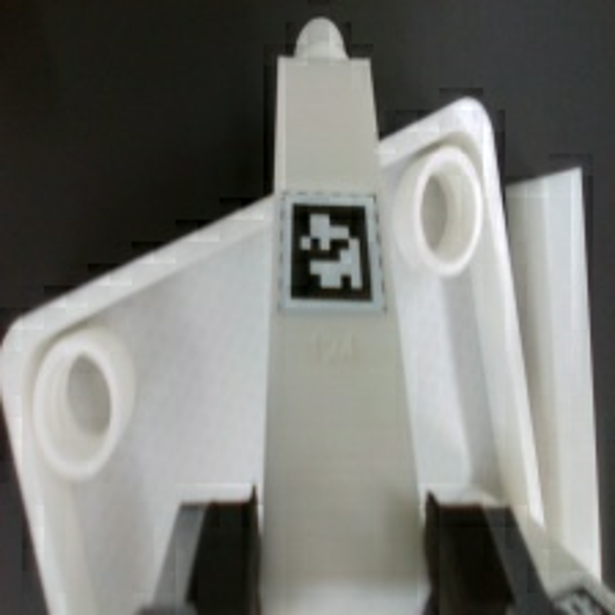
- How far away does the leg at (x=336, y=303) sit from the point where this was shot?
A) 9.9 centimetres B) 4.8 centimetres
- A
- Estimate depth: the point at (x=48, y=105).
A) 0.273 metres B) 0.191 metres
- B
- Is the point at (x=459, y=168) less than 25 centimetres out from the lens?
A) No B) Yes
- B
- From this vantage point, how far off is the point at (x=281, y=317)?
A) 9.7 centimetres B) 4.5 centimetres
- A
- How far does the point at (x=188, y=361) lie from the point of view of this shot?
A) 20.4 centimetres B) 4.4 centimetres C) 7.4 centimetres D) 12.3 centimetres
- A
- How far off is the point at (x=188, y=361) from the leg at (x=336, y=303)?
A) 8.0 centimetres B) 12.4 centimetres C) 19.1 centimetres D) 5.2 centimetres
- B
